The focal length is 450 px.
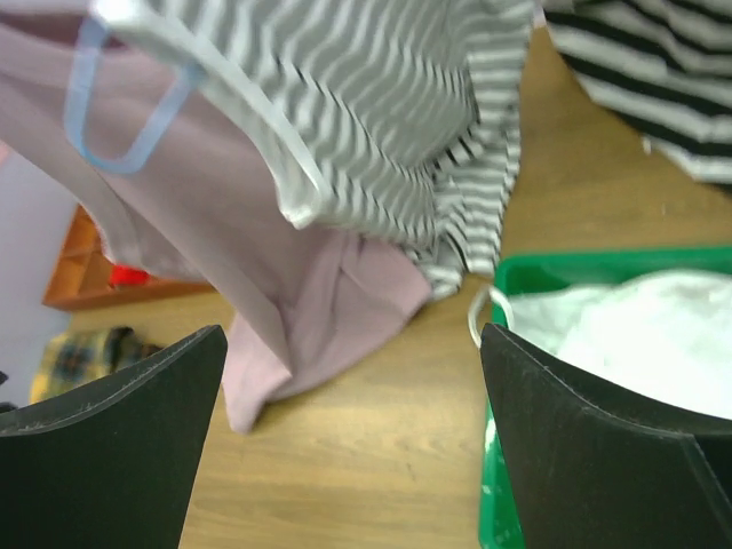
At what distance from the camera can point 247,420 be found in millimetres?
505

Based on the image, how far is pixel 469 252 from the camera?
1.569ft

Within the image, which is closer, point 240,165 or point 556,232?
point 240,165

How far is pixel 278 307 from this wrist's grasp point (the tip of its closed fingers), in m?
0.378

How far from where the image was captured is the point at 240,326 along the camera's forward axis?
0.588 meters

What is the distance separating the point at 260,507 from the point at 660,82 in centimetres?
60.8

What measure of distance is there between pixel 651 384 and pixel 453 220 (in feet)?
0.786

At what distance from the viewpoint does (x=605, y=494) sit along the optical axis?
0.071 m

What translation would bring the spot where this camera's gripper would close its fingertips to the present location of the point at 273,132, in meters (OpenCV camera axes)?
(-0.052, -0.108, 0.124)

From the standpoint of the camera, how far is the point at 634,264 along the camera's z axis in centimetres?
36.5

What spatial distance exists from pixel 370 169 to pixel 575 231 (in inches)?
9.26

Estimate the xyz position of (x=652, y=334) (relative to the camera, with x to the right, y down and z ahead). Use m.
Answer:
(0.227, 0.046, 0.356)

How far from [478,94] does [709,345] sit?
296 millimetres

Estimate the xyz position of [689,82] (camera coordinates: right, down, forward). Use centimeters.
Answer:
(30.8, -18.6, 42.6)

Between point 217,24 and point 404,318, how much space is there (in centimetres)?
34.0

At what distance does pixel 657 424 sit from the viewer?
66mm

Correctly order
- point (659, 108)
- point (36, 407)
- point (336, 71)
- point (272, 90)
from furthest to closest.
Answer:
point (659, 108)
point (336, 71)
point (272, 90)
point (36, 407)

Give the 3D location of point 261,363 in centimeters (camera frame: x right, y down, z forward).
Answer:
(-12.2, 9.8, 50.9)

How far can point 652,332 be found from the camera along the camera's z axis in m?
0.357

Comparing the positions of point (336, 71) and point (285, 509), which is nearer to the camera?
point (336, 71)

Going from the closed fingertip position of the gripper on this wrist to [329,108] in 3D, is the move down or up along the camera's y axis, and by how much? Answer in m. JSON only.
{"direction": "up", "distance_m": 0.133}

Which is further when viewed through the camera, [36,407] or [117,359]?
[117,359]

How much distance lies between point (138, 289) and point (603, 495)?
68.5 centimetres

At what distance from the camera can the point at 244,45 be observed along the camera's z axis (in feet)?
0.794

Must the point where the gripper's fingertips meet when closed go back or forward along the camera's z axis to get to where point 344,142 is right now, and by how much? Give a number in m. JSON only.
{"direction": "forward", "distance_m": 0.168}

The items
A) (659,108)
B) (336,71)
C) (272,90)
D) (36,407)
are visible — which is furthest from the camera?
(659,108)

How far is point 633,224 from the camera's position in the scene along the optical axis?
43.2 centimetres
